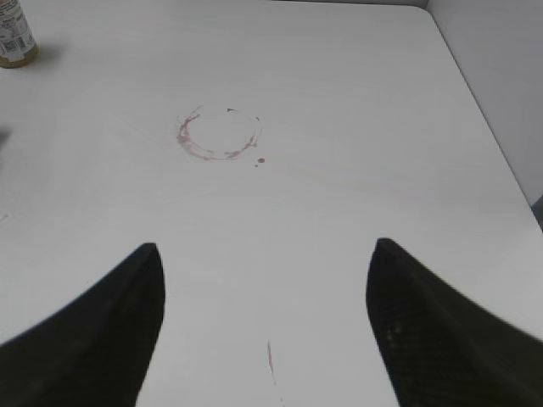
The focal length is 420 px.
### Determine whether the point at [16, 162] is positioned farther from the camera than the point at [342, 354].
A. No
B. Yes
B. Yes

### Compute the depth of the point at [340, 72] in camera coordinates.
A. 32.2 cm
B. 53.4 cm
B. 53.4 cm

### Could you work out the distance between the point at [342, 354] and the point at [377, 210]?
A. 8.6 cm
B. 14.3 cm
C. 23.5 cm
B. 14.3 cm

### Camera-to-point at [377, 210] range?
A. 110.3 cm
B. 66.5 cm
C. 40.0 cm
C. 40.0 cm

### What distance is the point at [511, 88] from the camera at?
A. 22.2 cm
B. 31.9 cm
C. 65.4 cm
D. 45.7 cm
D. 45.7 cm

